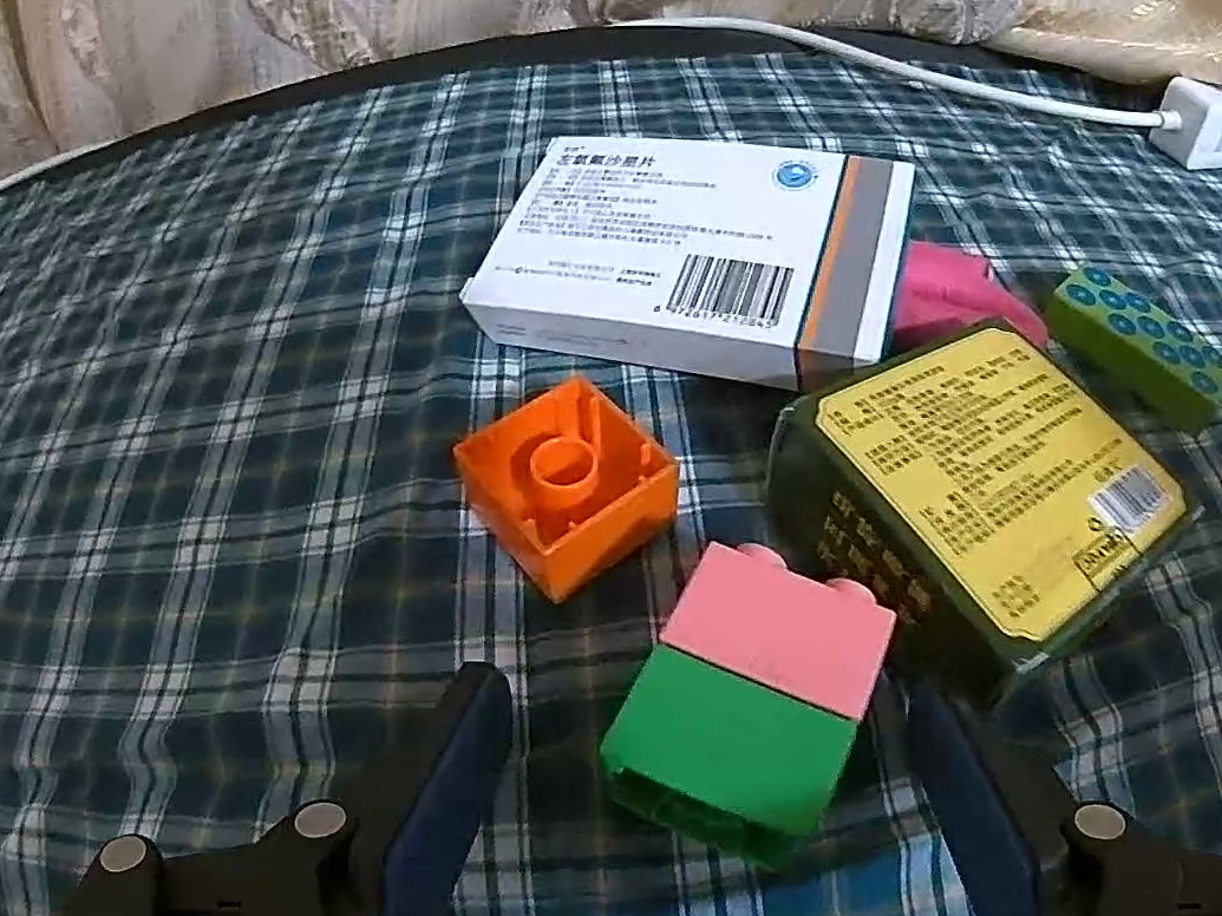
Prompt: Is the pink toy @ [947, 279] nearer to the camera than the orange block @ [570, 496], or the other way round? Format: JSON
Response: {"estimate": "orange block"}

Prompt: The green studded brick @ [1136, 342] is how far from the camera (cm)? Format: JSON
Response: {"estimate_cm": 18.0}

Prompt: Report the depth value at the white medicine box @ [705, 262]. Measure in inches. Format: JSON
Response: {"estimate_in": 6.3}

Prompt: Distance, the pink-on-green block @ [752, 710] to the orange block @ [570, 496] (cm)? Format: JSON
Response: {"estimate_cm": 5.5}

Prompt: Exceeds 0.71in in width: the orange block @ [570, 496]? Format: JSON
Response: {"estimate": true}

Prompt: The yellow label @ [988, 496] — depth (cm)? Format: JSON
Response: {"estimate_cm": 12.2}

